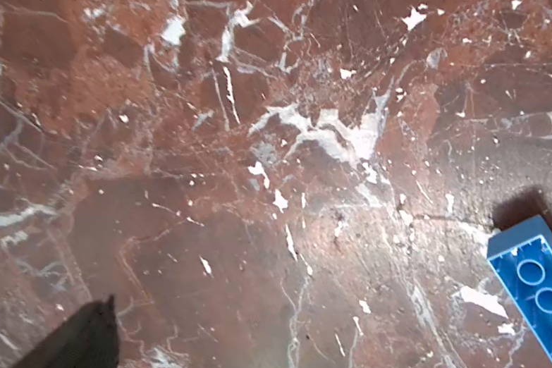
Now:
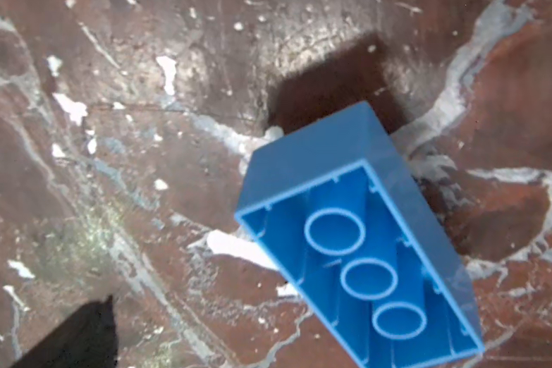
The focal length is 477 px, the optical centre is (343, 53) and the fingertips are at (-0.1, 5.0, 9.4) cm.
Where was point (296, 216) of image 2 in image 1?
[512, 263]
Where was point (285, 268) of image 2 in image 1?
[507, 296]
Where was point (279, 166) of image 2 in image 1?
[501, 242]
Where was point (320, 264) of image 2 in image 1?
[524, 290]
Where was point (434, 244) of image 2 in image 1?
out of view
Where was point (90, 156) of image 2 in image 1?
[410, 242]
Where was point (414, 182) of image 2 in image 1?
out of view
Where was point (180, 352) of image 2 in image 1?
out of view
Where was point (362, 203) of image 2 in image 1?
[543, 258]
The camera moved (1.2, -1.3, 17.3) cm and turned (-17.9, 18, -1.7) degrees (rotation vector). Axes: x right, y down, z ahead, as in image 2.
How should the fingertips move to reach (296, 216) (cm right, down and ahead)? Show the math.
Match in image 1: (512, 263)
Lens distortion: small, but non-square pixels can throw off triangulation
Depth ≈ 11.1 cm
Right of the camera ≈ -1.1 cm
Down from the camera ≈ 3.6 cm
From the fingertips = (right, down, depth) − fingertips = (-1.1, 3.6, 11.1) − (-0.1, 5.0, 9.4) = (-1.0, -1.4, 1.7) cm
Between the fingers? no
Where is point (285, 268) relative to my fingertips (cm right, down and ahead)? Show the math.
Match in image 1: (507, 296)
Lens distortion: small, but non-square pixels can throw off triangulation
Depth ≈ 10.6 cm
Right of the camera ≈ -1.3 cm
Down from the camera ≈ 4.5 cm
From the fingertips = (right, down, depth) − fingertips = (-1.3, 4.5, 10.6) − (-0.1, 5.0, 9.4) = (-1.2, -0.5, 1.2) cm
Between the fingers? maybe
